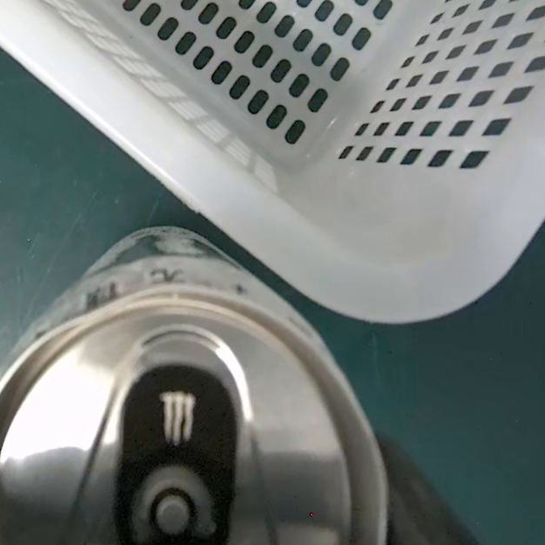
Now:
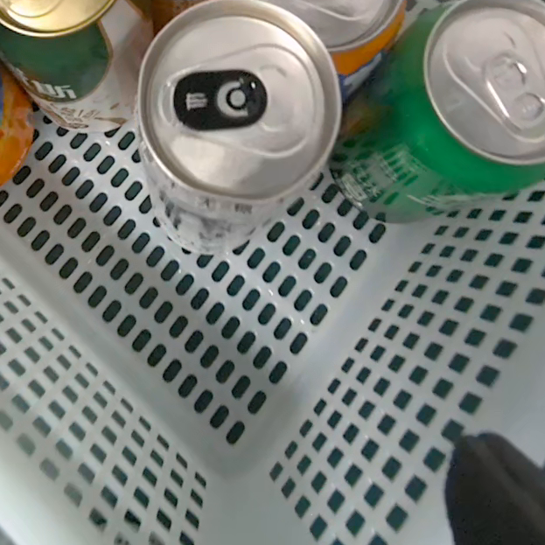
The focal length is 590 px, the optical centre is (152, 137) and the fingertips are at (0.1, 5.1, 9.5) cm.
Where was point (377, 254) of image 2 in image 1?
out of view
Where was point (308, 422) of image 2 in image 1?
[379, 101]
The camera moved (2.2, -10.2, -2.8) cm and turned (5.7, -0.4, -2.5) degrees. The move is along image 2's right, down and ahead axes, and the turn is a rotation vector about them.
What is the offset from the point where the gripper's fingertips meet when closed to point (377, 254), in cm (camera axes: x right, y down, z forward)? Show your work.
Same point in image 1: out of view, so can't triangulate
Depth by eye ≈ 29.0 cm
Right of the camera ≈ 11.0 cm
Down from the camera ≈ 5.4 cm
Offset = (right, down, depth) - fingertips = (11.0, 5.4, 29.0) - (0.1, 5.1, 9.5) = (10.9, 0.3, 19.5) cm
Between the fingers? no
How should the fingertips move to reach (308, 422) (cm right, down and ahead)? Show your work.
Same point in image 1: (379, 101)
Lens distortion: small, but non-square pixels can throw off triangulation
Depth by eye ≈ 26.0 cm
Right of the camera ≈ 6.8 cm
Down from the camera ≈ 11.7 cm
Offset = (right, down, depth) - fingertips = (6.8, 11.7, 26.0) - (0.1, 5.1, 9.5) = (6.7, 6.6, 16.5) cm
Between the fingers? no
